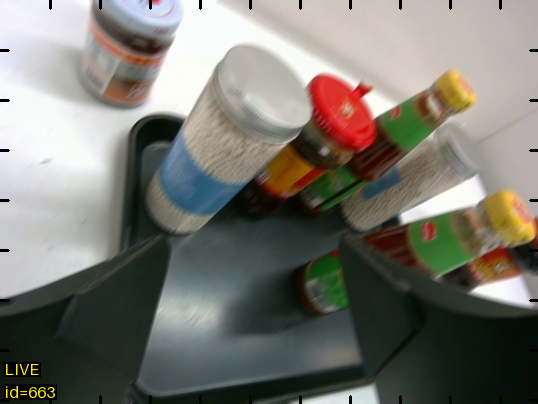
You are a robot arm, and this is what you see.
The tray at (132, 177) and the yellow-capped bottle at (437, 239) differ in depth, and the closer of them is the yellow-capped bottle.
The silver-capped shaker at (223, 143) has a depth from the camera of 18.1 cm.
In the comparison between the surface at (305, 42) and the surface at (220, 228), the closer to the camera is the surface at (220, 228).
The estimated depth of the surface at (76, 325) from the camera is 7.8 cm.
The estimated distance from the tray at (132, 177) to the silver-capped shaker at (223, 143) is 10.4 cm.
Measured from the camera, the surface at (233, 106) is 16.4 cm away.
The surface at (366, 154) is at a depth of 29.2 cm.
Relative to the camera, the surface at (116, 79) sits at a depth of 26.7 cm.
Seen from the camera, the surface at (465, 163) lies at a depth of 29.8 cm.
